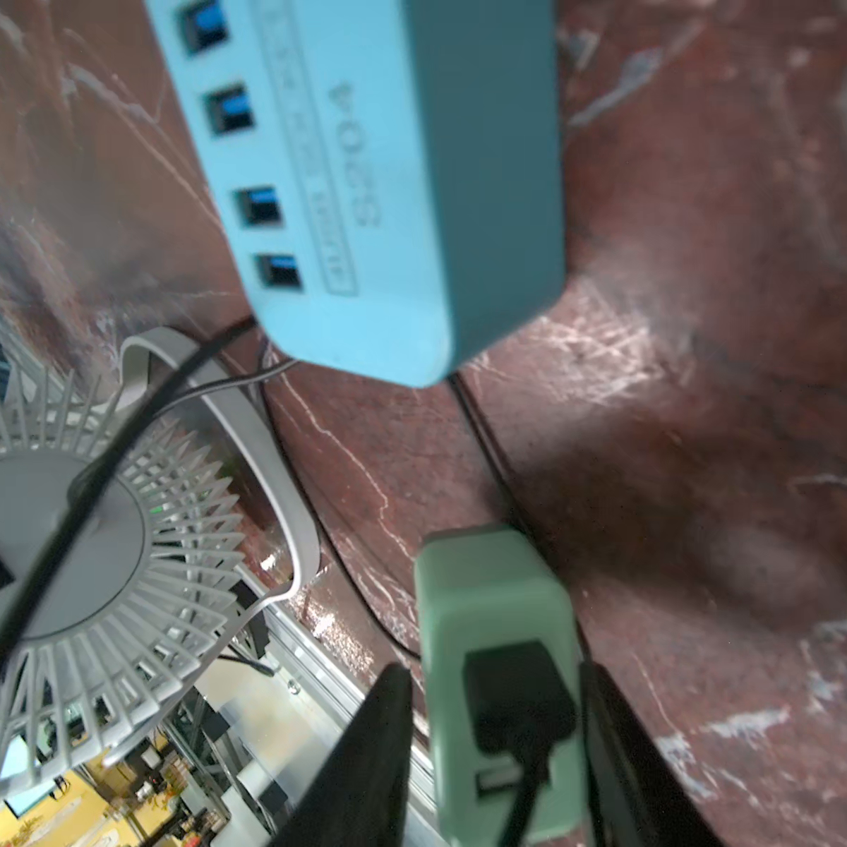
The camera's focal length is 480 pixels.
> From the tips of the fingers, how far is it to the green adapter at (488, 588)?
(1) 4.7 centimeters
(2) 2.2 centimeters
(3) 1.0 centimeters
2
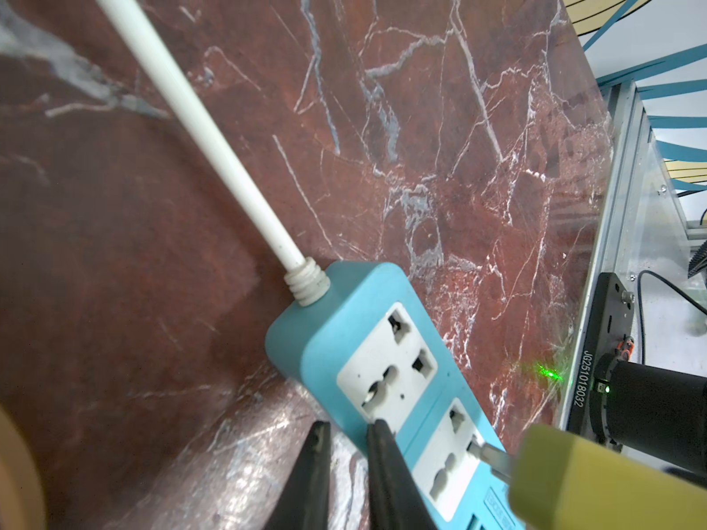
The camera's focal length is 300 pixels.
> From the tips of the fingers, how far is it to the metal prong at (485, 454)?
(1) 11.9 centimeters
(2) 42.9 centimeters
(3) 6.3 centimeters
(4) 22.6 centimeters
3
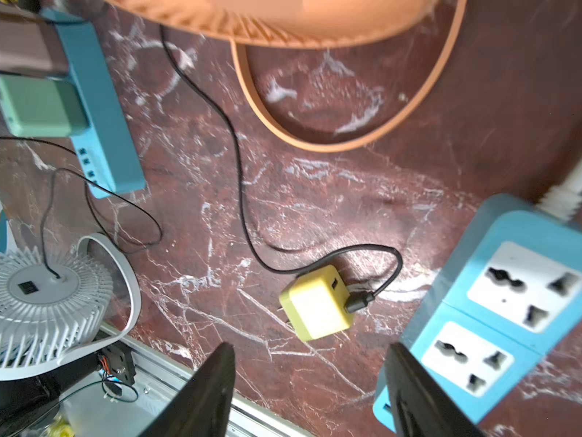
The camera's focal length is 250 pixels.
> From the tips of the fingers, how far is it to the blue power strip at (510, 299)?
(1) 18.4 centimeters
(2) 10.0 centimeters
2
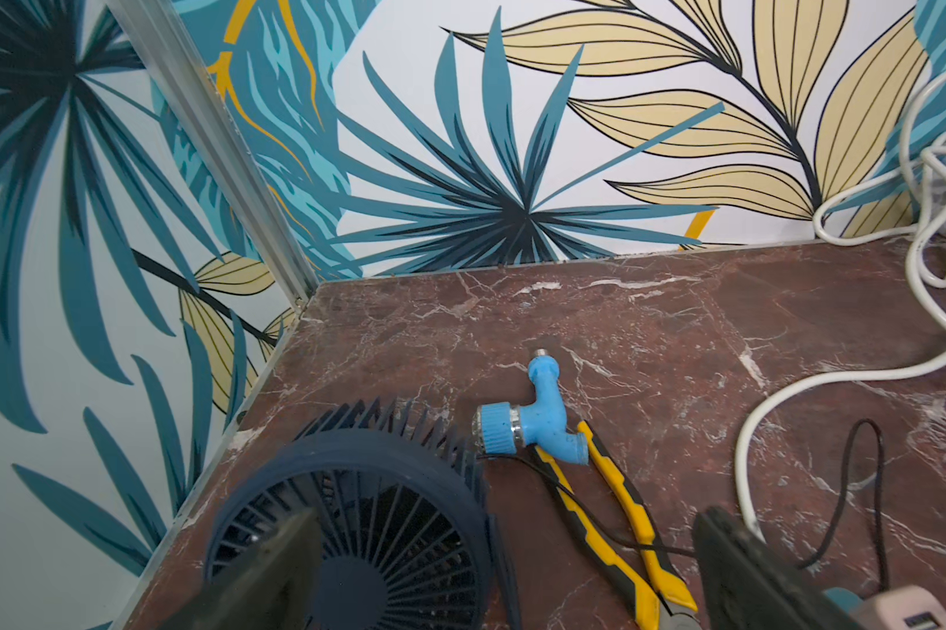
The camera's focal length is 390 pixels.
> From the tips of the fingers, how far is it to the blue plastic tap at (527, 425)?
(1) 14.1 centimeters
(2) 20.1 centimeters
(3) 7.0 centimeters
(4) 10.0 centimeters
2
